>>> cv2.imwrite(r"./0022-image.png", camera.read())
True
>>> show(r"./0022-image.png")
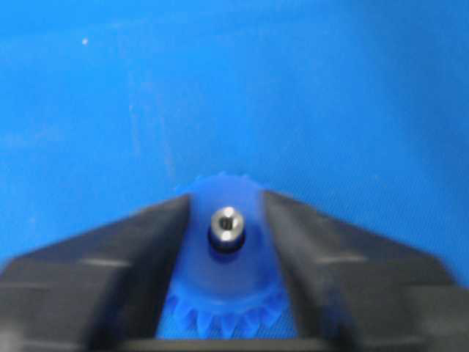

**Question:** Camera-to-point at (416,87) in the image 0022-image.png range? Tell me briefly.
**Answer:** 25.5 cm.

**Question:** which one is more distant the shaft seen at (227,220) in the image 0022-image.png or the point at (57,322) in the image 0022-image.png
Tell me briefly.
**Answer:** Looks like the shaft seen at (227,220) in the image 0022-image.png.

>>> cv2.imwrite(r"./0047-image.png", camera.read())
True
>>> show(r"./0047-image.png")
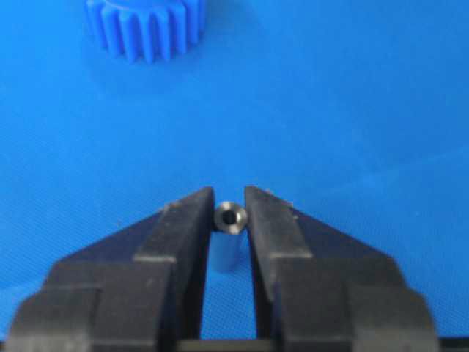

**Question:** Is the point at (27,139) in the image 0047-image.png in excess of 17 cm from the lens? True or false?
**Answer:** True.

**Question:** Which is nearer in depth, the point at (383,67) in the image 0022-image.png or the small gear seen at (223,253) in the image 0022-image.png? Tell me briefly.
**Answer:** It's the small gear seen at (223,253) in the image 0022-image.png.

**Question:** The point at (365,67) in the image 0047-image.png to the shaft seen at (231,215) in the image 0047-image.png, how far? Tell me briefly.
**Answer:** Approximately 15.0 cm.

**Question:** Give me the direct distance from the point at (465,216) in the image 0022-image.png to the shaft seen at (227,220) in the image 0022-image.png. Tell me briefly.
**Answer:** Around 12.4 cm, point to point.

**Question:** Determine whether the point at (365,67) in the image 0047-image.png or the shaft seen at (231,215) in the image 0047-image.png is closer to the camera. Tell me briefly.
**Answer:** The shaft seen at (231,215) in the image 0047-image.png is nearer.

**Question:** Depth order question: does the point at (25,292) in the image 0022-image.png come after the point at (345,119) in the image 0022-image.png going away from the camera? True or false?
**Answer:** False.

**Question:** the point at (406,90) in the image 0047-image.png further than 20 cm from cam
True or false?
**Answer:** True.

